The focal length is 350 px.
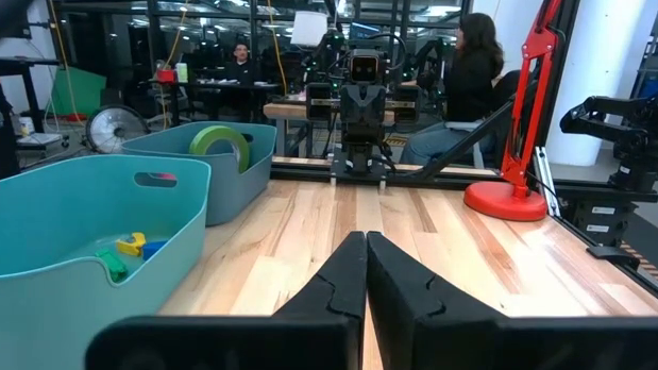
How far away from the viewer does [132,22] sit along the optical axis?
445.0 cm

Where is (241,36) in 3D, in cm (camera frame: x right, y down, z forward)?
(-101.8, -173.5, 403.6)

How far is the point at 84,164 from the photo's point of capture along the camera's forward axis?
445mm

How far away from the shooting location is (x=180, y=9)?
4.28 metres

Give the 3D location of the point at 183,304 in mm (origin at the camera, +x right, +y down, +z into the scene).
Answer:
(-154, 126, 364)

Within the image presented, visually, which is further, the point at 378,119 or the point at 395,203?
the point at 395,203

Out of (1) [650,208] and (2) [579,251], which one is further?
(1) [650,208]

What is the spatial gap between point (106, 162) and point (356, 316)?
0.50 metres

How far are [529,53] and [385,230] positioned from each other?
394 mm

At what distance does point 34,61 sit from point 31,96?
14.00 inches

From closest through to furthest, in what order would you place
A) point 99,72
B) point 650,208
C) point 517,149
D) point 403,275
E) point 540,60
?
point 403,275 < point 540,60 < point 517,149 < point 650,208 < point 99,72

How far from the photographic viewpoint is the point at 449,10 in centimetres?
430.8

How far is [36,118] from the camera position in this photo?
3597 millimetres

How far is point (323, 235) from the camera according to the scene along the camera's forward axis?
527 mm

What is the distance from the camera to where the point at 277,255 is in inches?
18.31

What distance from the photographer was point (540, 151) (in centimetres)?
65.8

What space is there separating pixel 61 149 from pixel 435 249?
13.831 ft

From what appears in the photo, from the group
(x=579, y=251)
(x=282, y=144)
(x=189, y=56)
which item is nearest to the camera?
(x=579, y=251)

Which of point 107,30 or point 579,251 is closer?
point 579,251

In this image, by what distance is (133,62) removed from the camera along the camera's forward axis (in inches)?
180.73

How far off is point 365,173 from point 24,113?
4.43 metres

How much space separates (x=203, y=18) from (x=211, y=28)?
147 mm

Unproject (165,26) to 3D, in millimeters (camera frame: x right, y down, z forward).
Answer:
(-2061, -2002, 4344)
